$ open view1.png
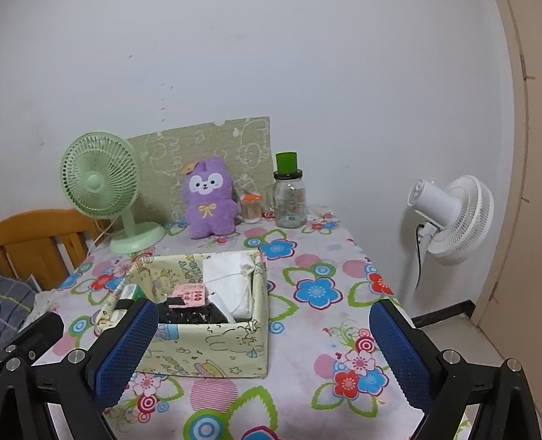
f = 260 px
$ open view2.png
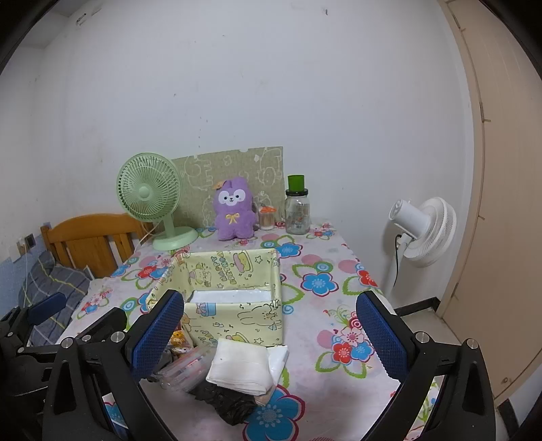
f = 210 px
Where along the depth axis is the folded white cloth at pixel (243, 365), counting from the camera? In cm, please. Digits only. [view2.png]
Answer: 22.1
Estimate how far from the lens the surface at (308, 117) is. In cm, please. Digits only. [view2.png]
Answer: 67.3
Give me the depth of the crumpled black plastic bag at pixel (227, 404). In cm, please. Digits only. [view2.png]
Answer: 18.0
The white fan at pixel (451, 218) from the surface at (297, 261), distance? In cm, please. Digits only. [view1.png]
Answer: 50.5
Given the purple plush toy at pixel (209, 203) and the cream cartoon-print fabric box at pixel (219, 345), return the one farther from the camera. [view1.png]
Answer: purple plush toy
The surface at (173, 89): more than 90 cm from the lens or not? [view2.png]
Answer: No
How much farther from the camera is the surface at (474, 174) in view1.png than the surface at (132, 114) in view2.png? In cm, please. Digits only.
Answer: 19.5
